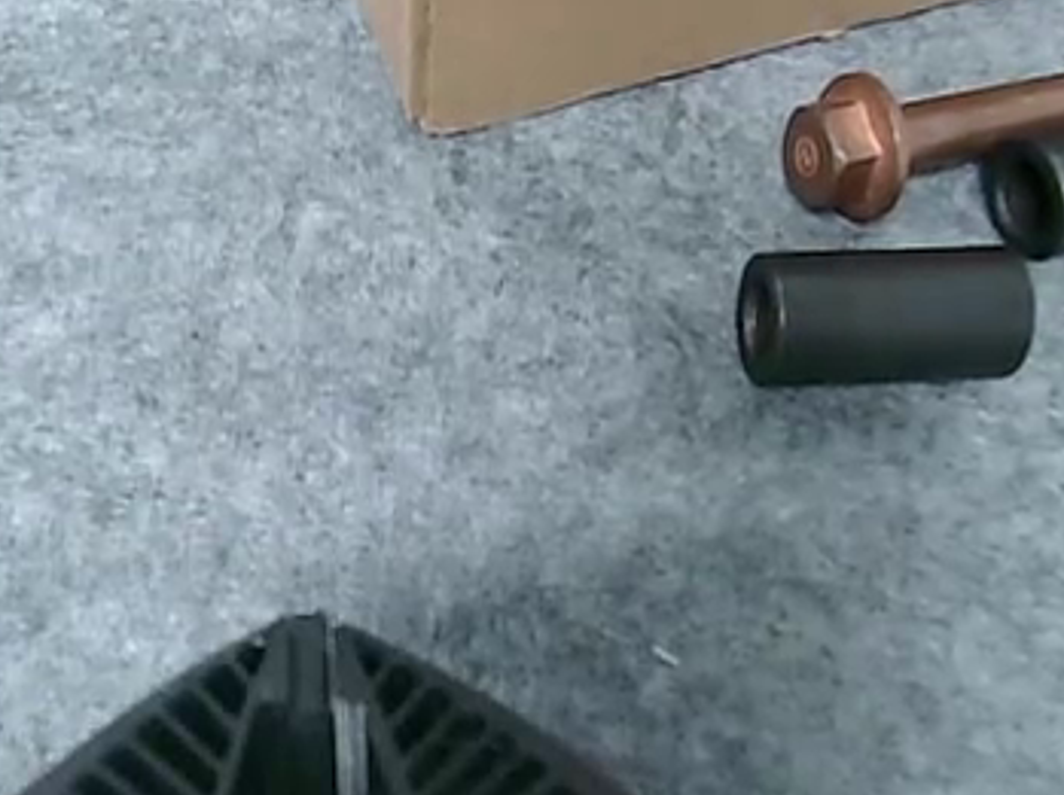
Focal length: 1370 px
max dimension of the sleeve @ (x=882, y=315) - 4cm
